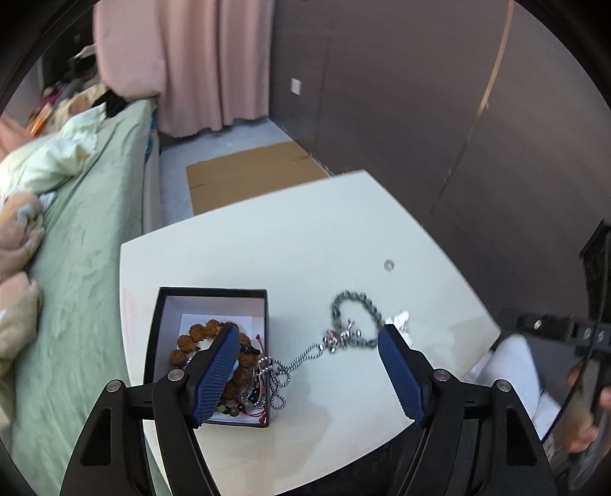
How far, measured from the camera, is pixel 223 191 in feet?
3.353

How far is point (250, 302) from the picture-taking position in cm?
21.4

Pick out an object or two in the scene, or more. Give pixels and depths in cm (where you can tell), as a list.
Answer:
- black box (157, 336): 17.3 cm
- dark panel wall (458, 134): 46.7 cm
- brown bead bracelet (195, 335)
- ball chain (302, 356)
- small ring (388, 264)
- green bed (96, 229)

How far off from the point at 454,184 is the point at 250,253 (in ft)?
1.987

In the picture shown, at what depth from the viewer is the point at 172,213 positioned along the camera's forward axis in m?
0.924

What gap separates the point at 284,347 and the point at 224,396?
3.18 inches

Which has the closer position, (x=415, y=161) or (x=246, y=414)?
(x=246, y=414)

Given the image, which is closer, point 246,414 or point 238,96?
point 246,414

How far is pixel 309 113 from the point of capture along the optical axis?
106.3 cm

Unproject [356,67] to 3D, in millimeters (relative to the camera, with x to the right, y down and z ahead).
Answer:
(188, -759, 653)

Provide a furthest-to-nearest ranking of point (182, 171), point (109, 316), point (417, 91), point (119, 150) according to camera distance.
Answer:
1. point (182, 171)
2. point (417, 91)
3. point (119, 150)
4. point (109, 316)

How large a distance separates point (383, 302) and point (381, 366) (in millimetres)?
76

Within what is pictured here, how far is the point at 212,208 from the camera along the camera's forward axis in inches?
37.63

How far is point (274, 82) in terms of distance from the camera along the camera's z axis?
121.3cm

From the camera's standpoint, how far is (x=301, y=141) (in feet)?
4.118

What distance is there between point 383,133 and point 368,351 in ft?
2.543

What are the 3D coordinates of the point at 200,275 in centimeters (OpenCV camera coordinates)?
(-13.0, 1.2, 26.5)

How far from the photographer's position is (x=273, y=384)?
205 millimetres
